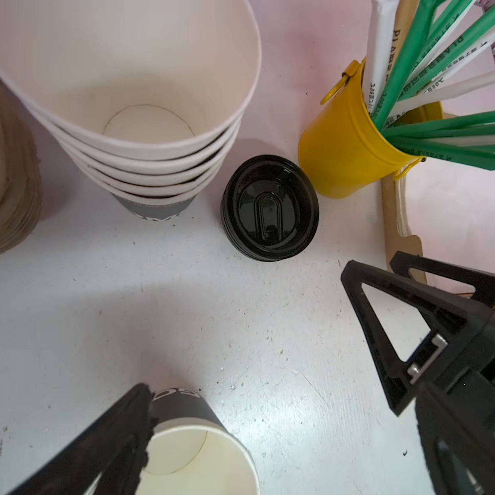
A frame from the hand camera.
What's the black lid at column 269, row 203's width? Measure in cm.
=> 9.2
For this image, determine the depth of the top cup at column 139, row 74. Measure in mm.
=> 161
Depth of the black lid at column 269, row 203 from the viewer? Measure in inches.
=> 10.3
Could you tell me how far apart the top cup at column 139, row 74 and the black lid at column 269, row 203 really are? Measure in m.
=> 0.136
